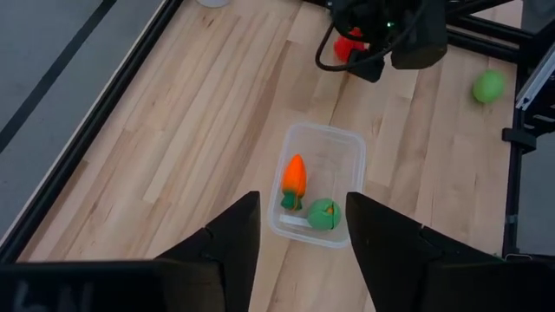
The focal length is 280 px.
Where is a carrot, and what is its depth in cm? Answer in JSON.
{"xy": [293, 182], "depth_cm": 44.3}
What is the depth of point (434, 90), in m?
0.56
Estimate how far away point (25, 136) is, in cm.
139.7
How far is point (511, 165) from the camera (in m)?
0.51
